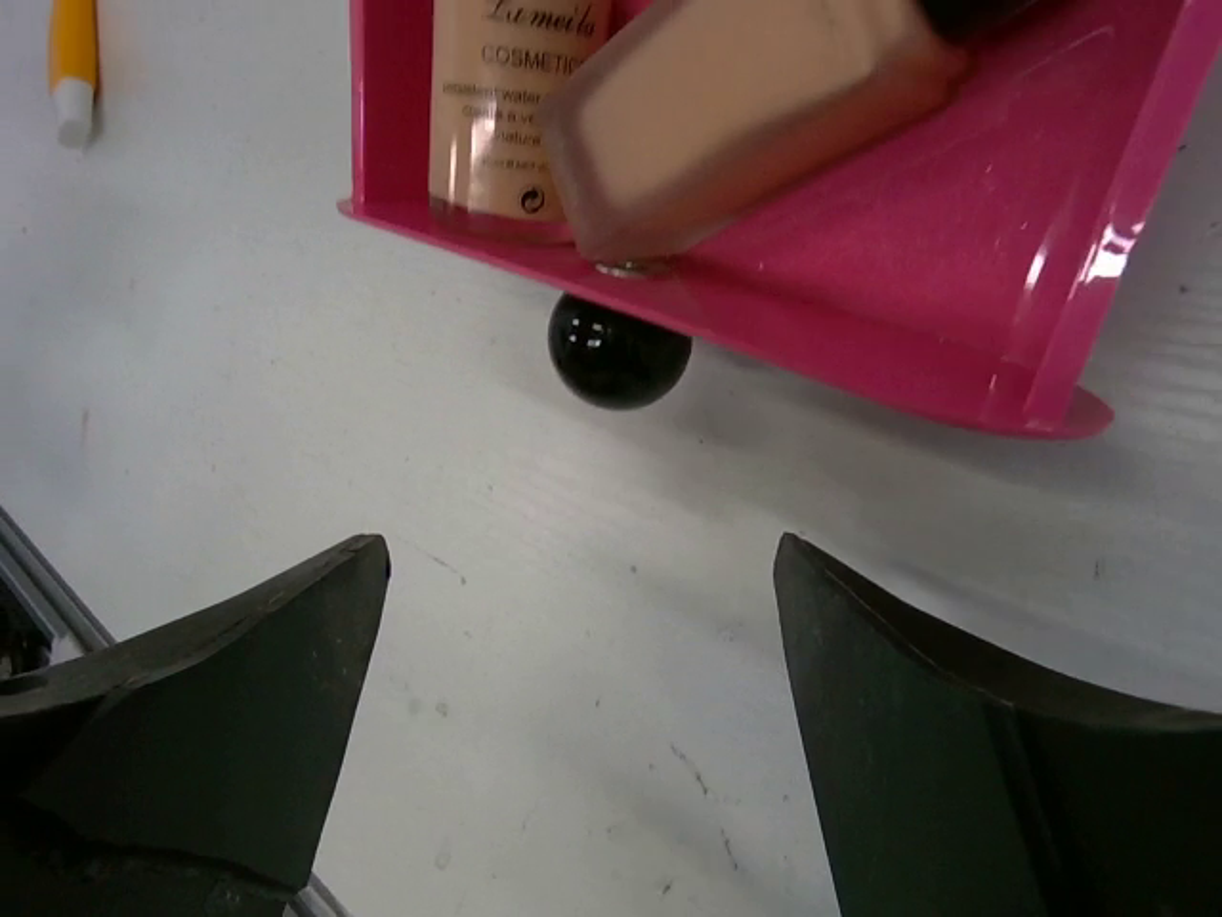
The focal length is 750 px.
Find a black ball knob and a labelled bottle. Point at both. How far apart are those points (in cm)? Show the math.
Black ball knob: at (617, 362), depth ~ 15.1 cm
Labelled bottle: at (503, 52), depth ~ 14.5 cm
Offset across the image ~ 6.4 cm
Depth offset = 15.1 - 14.5 = 0.6 cm
Total distance = sqrt(offset across the image**2 + depth offset**2) = sqrt(6.4**2 + 0.6**2) = 6.4 cm
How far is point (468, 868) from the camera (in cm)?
25.9
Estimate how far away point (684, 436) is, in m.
0.209
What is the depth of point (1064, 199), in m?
0.113
